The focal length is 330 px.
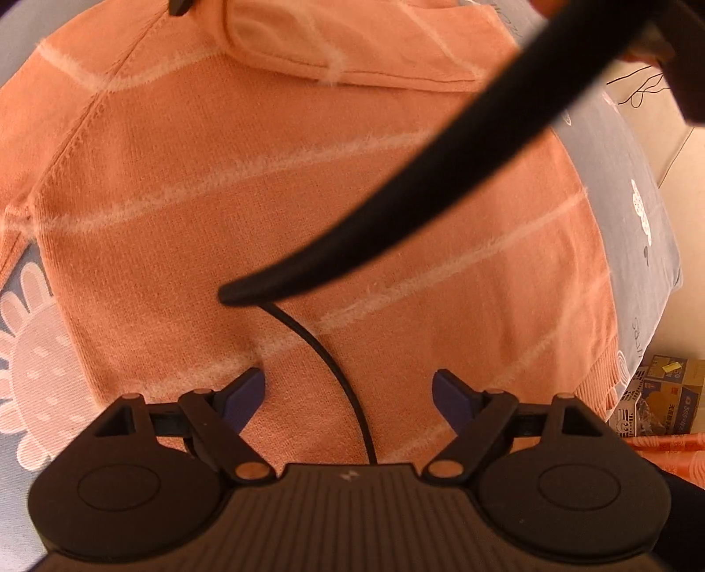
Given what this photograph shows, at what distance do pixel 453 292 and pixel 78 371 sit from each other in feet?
0.76

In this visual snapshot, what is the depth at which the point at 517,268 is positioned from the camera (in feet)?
0.80

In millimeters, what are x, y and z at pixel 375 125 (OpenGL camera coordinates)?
(18, 118, -204)

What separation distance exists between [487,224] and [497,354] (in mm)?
99

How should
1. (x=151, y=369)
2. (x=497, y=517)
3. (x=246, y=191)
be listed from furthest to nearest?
(x=246, y=191), (x=151, y=369), (x=497, y=517)

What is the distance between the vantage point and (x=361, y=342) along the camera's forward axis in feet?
0.60

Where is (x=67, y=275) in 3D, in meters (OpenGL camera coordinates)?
(-0.143, 0.011, -0.122)

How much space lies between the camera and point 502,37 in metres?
0.30

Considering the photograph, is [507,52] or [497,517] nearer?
[497,517]

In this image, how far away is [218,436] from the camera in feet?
0.23

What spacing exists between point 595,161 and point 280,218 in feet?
1.62

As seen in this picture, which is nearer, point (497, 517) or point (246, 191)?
point (497, 517)

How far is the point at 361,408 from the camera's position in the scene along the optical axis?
0.583 ft

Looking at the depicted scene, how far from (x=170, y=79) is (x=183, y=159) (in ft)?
0.18

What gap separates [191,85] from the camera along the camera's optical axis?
0.485 feet

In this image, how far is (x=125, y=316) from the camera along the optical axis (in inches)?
5.32

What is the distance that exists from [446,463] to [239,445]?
47 mm

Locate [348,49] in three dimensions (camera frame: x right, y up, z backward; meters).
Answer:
(0.000, 0.175, -0.185)

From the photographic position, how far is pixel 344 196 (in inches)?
7.44

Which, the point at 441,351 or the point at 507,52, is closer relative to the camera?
the point at 441,351

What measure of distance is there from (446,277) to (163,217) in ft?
0.57

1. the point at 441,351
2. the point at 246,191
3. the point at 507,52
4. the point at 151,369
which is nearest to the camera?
the point at 151,369

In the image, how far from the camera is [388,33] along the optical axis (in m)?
0.20
